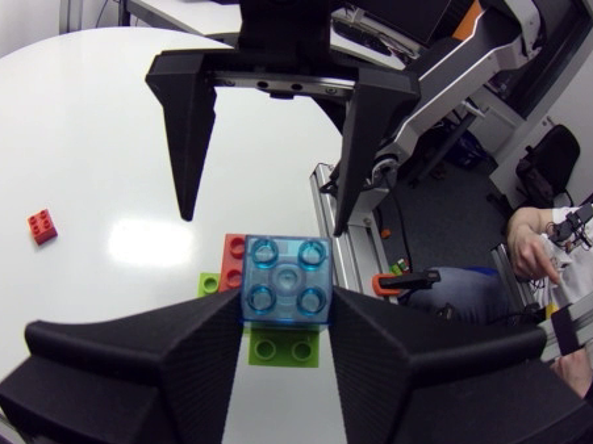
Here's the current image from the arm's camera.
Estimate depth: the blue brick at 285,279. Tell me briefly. Approximately 3.8 inches.
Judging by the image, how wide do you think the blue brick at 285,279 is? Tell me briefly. Close to 1.2 inches.
